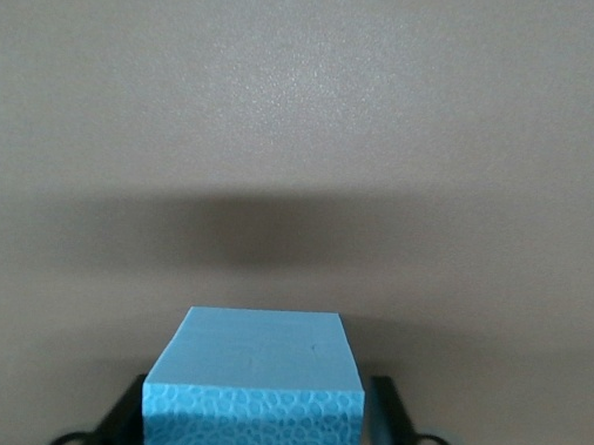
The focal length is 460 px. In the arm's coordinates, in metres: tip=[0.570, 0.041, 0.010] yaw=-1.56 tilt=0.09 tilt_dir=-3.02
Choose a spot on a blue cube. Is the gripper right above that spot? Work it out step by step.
Blue cube: at (255, 403)
Where the gripper would land: (265, 393)
Error right in the image ≈ -0.001 m
Error up in the image ≈ 0.016 m (as if seen from straight overhead; perspective puts the point's pixel below the landing spot)
Image right, in the arm's axes = (cos(yaw), sin(yaw)) = (cos(-1.56), sin(-1.56)) = (0.011, -1.000)
Image up, in the arm's axes = (-sin(yaw), cos(yaw)) = (1.000, 0.011)
Move = error right * image right + error up * image up = -0.001 * (0.011, -1.000) + 0.016 * (1.000, 0.011) = (0.016, 0.001) m
Goal = tip + move = (0.570, 0.041) + (0.016, 0.001) = (0.586, 0.042) m
Length of the move = sqrt(0.016^2 + 0.001^2) = 0.016 m
Lined up (within 0.02 m)? 0.016 < 0.02, so yes
